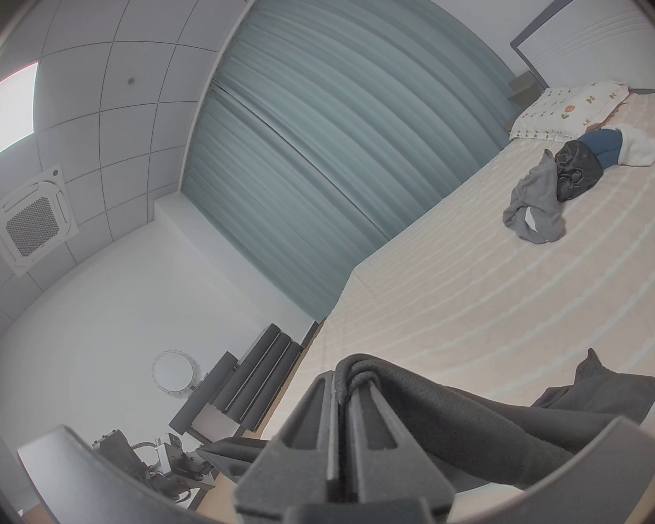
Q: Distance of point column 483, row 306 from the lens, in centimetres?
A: 38.6 centimetres
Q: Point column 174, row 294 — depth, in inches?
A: 87.2 inches
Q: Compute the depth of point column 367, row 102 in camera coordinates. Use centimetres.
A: 128.3 centimetres
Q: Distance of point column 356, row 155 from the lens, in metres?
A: 1.535 metres
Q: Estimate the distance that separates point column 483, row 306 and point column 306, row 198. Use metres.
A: 1.785 metres
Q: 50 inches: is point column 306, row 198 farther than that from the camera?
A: yes
